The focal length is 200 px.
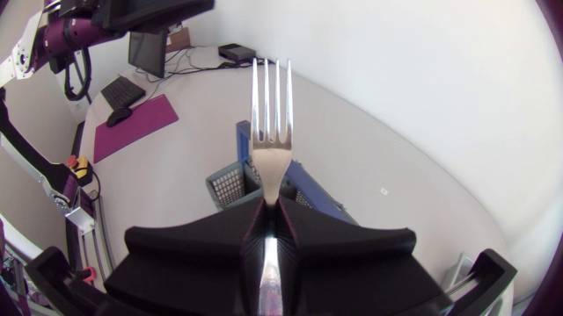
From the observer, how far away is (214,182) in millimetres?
324

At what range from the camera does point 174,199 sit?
0.406 m

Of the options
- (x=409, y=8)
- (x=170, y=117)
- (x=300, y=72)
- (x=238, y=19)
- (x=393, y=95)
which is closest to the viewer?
(x=409, y=8)

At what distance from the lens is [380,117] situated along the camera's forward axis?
650 millimetres

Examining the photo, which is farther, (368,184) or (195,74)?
(195,74)

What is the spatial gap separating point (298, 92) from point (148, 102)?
2.048 feet

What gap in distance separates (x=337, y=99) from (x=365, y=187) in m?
0.409

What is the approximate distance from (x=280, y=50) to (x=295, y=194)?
2.629ft

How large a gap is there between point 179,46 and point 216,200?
2.085 meters

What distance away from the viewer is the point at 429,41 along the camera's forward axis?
382mm

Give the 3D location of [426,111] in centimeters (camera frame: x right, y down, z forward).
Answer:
(48.5, -11.5, 49.3)

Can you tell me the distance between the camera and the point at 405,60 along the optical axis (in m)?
0.478

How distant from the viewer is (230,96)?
0.725m

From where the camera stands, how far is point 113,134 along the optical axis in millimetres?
556

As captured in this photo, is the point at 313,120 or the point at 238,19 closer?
the point at 313,120

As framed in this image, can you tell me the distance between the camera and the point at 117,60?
160.8 cm

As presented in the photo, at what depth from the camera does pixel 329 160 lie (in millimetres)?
509

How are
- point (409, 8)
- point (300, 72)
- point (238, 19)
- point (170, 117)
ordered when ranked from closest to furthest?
1. point (409, 8)
2. point (170, 117)
3. point (300, 72)
4. point (238, 19)

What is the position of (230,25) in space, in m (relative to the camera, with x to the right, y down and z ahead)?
(-0.293, -0.832, 1.146)

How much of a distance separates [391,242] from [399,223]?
0.447 m

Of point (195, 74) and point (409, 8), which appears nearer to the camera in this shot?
point (409, 8)

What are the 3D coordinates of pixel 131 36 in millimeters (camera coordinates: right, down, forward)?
(-916, -721, 896)

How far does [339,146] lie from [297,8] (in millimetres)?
616
